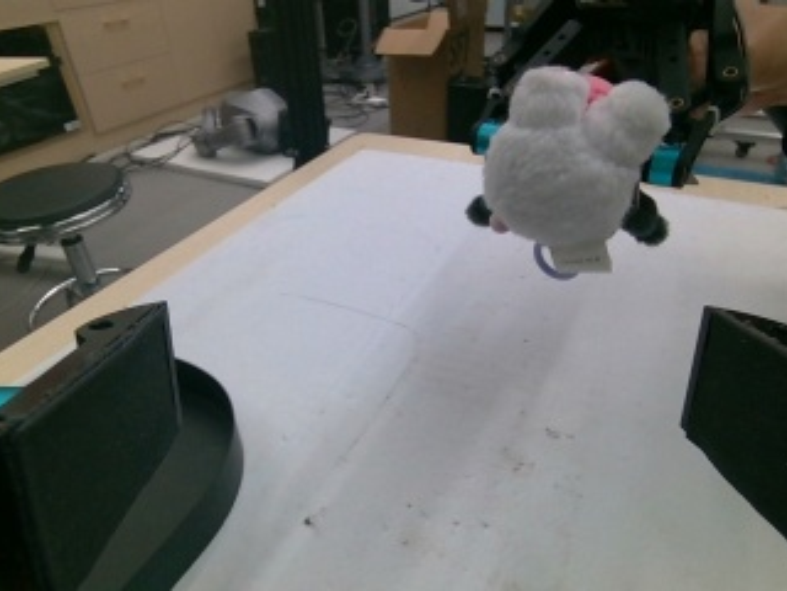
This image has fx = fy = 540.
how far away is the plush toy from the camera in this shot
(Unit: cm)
About 15.6 centimetres.
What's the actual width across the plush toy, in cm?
About 4.5 centimetres.
